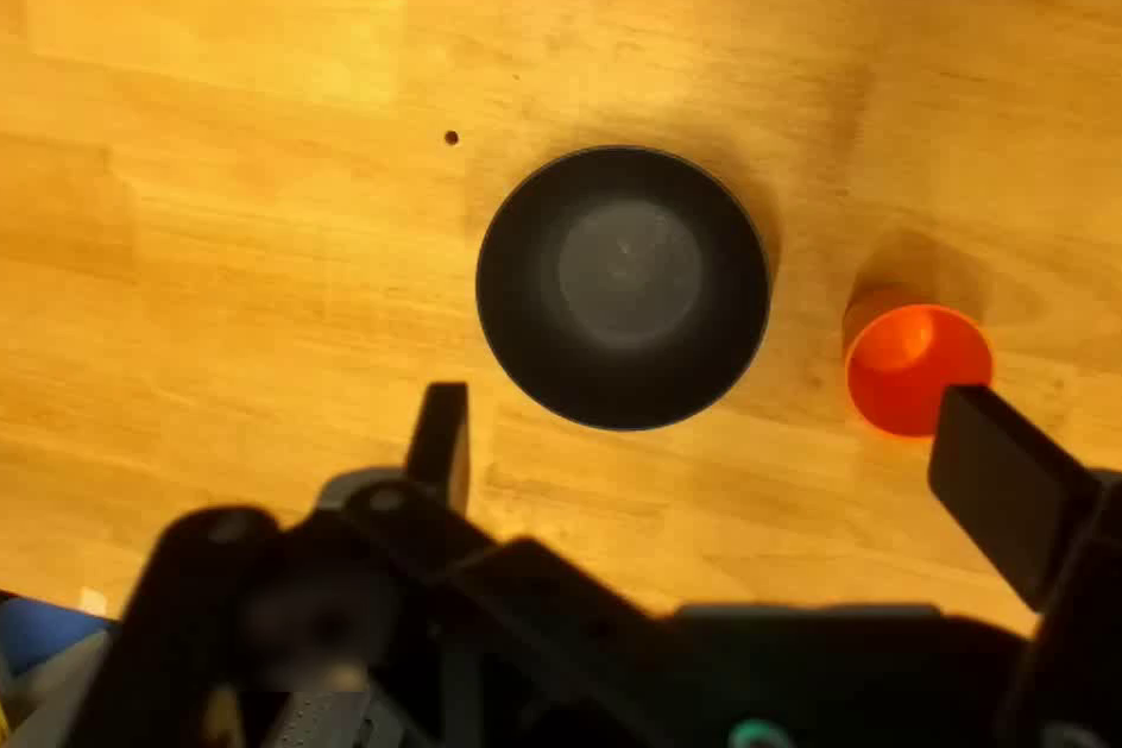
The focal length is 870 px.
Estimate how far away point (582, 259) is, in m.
0.572
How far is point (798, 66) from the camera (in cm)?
51.5
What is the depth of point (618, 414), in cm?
54.4
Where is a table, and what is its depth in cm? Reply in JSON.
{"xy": [196, 249], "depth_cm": 63.0}
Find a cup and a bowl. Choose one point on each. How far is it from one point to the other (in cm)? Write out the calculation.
Cup: pixel (902, 357), depth ≈ 55.0 cm
Bowl: pixel (621, 280), depth ≈ 57.2 cm
Gap across the image ≈ 18.3 cm
Depth gap = 57.2 − 55.0 = 2.2 cm
Distance = √(gap across the image² + depth gap²) = √(18.3² + 2.2²) = 18.4 cm
